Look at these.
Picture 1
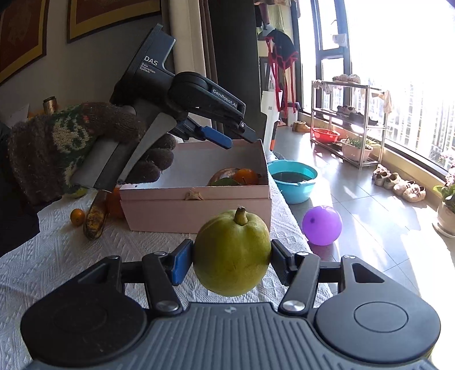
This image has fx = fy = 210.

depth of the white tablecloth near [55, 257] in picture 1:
23.1 centimeters
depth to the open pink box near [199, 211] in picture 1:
26.0 centimeters
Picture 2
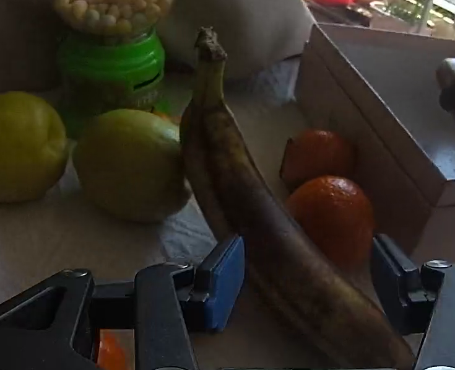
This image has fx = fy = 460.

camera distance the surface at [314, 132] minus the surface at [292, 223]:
6.2 centimeters
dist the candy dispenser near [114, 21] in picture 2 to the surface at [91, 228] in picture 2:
12.1 centimeters
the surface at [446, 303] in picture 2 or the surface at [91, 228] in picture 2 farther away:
the surface at [91, 228] in picture 2
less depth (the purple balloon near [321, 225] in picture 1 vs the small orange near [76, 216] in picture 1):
the small orange
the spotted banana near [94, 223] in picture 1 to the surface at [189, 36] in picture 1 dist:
58.6 centimeters
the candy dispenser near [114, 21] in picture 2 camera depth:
26.0 centimeters
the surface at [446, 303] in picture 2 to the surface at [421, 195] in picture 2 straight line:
14.4 centimeters
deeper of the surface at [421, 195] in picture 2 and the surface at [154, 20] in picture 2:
the surface at [154, 20] in picture 2
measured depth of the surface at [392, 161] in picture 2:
23.5 centimeters
